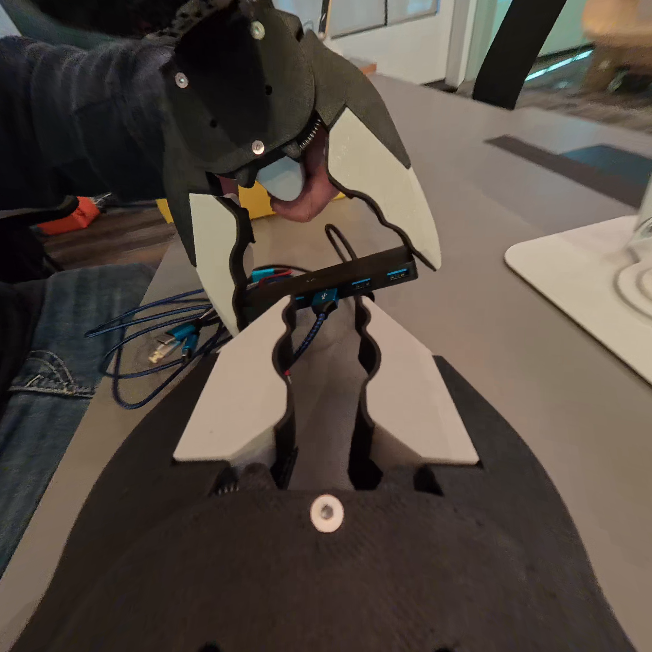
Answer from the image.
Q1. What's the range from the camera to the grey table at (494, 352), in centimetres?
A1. Its depth is about 21.0 cm.

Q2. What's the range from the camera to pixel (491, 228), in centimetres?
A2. Its depth is about 32.1 cm.

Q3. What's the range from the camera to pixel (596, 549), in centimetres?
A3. Its depth is about 13.0 cm.

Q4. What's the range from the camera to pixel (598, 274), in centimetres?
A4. Its depth is about 24.2 cm.

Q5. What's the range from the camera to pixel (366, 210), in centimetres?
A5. Its depth is about 40.5 cm.

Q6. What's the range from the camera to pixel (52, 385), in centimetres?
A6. Its depth is about 27.4 cm.

